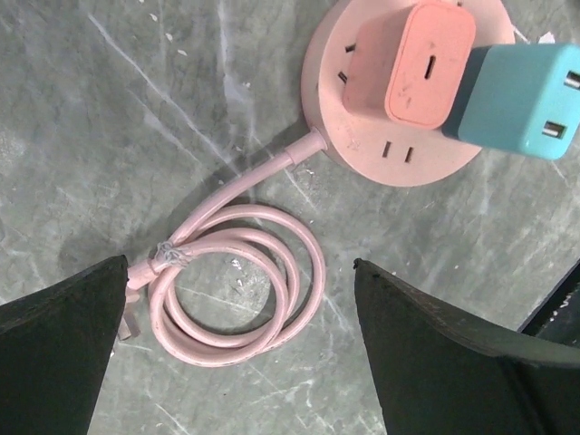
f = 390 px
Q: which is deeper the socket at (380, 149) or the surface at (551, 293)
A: surface at (551, 293)
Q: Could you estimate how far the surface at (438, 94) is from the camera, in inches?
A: 5.8
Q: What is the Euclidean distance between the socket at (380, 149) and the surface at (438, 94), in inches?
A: 2.0
